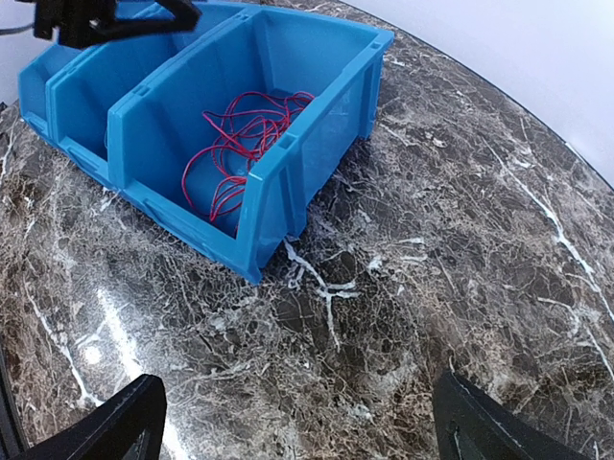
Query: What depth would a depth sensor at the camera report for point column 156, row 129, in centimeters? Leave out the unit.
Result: 25.9
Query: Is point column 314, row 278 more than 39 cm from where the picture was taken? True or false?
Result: False.
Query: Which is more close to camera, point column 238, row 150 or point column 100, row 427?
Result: point column 100, row 427
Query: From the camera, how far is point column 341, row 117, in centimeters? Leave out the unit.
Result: 26.3
